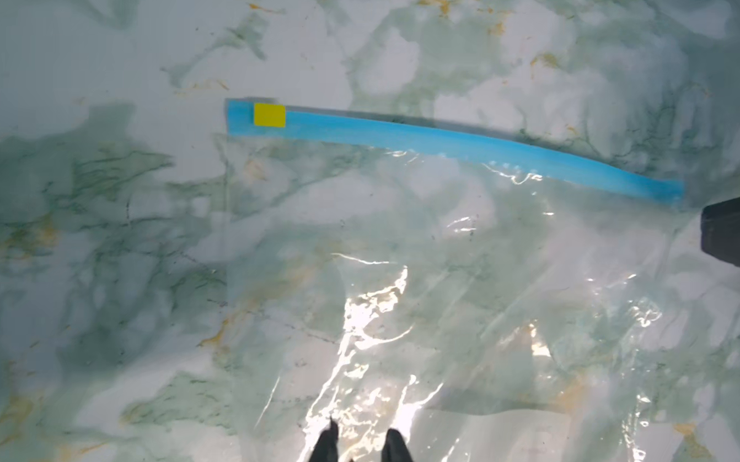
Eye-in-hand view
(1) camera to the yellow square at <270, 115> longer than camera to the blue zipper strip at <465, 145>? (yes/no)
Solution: No
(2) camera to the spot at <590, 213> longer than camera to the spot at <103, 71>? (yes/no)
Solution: Yes
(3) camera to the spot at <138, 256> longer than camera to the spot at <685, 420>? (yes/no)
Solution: No
